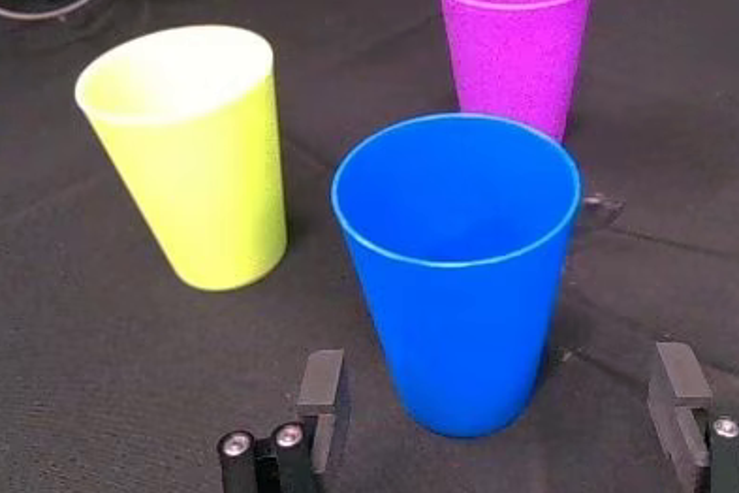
To pick up the yellow-green cup at <138, 95>, how wide is it across?
5.2 cm.

What's the camera's distance to the yellow-green cup at <138, 95>?
26.0 cm.

How far is the purple cup at <518, 57> from me, looking through this camera?
28.7 cm.

how long the yellow-green cup at <138, 95> is?
9.2 cm.

